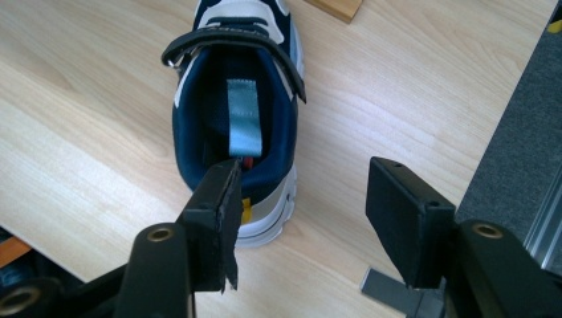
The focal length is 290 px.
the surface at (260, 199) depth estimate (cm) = 16.1
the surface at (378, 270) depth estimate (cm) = 22.9
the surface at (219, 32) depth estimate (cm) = 15.6
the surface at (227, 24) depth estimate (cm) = 20.0
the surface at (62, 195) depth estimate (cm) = 23.4
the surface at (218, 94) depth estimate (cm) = 19.2
